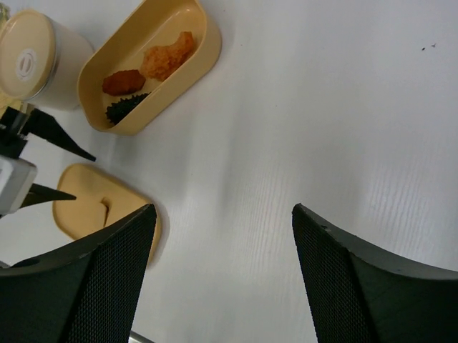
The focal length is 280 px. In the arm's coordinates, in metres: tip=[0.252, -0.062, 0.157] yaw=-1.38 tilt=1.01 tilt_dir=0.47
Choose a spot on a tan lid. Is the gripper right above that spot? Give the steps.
Tan lid: pixel (27, 41)
Going straight down, the gripper lands at: (280, 205)
Error right in the picture ≈ -0.309 m
Error up in the picture ≈ 0.204 m
Picture right, in the arm's axes = (cos(yaw), sin(yaw)) = (cos(-1.38), sin(-1.38)) = (0.190, -0.982)
Picture up, in the arm's axes = (-sin(yaw), cos(yaw)) = (0.982, 0.190)
Move = error right × picture right + error up × picture up = -0.309 × (0.190, -0.982) + 0.204 × (0.982, 0.190) = (0.142, 0.342) m
Target = tip + move = (0.252, -0.062) + (0.142, 0.342) = (0.394, 0.280) m
Distance to move = √(0.142² + 0.342²) = 0.370 m
Lined up (within 0.02 m)? 0.370 ≥ 0.02, so no
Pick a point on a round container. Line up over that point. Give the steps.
Round container: pixel (44, 56)
Going straight down, the gripper lands at: (280, 205)
Error right in the picture ≈ -0.274 m
Error up in the picture ≈ 0.176 m
Picture right, in the arm's axes = (cos(yaw), sin(yaw)) = (cos(-1.38), sin(-1.38)) = (0.190, -0.982)
Picture up, in the arm's axes = (-sin(yaw), cos(yaw)) = (0.982, 0.190)
Move = error right × picture right + error up × picture up = -0.274 × (0.190, -0.982) + 0.176 × (0.982, 0.190) = (0.121, 0.303) m
Target = tip + move = (0.252, -0.062) + (0.121, 0.303) = (0.373, 0.241) m
Distance to move = √(0.121² + 0.303²) = 0.326 m
Lined up to begin with (within 0.02 m)? 0.326 ≥ 0.02, so no
